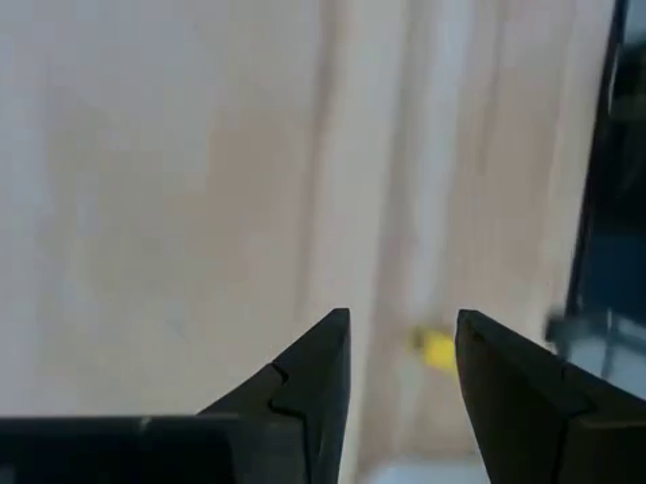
A string stretched from pixel (412, 84) to pixel (211, 145) would measure 12.0 centimetres.
From the lens, pixel (557, 378) is about 6.6 centimetres away.
Measured from the camera, pixel (307, 340) is 8.6 centimetres away.
